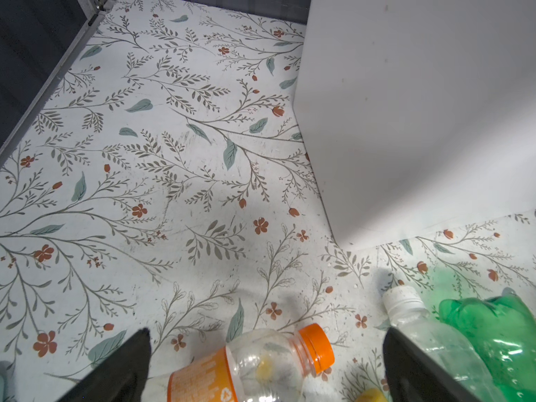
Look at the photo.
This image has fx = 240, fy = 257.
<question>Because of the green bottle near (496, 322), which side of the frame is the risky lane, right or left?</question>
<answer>right</answer>
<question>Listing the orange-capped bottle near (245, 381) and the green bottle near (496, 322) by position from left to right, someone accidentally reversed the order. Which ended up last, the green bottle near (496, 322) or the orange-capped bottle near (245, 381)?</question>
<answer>the orange-capped bottle</answer>
